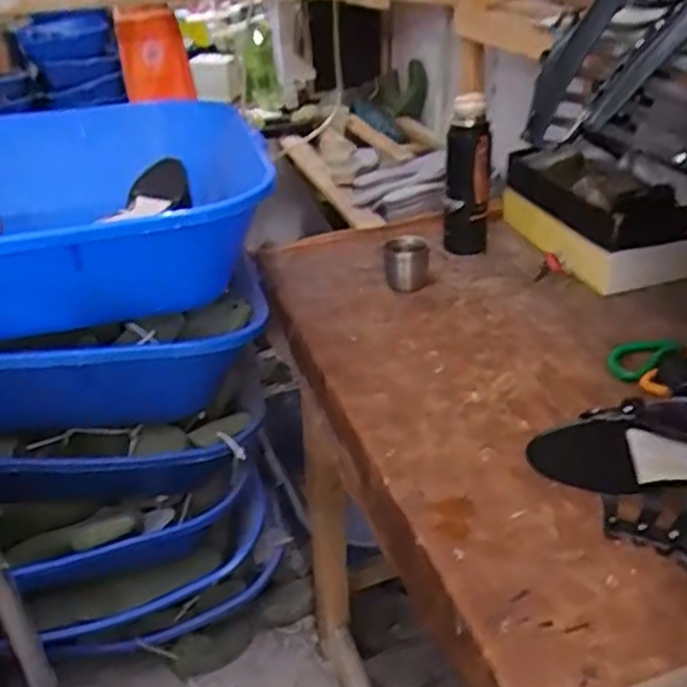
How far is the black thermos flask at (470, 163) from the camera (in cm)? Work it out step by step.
Edge pixels: (471, 92), (464, 255)
Physical span: about 23.3 cm
Span in pixels = sqrt((471 - 464)^2 + (255 - 92)^2) = 163 px
Focal length: about 710 px
Depth = focal length * physical span / span in pixels = 710 * 23.3 / 163 = 101.5 cm
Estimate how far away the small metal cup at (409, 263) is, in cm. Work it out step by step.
Edge pixels: (406, 234), (406, 292)
Physical span: about 8.3 cm
Span in pixels = 292 - 234 = 58 px
Depth = focal length * physical span / span in pixels = 710 * 8.3 / 58 = 101.6 cm
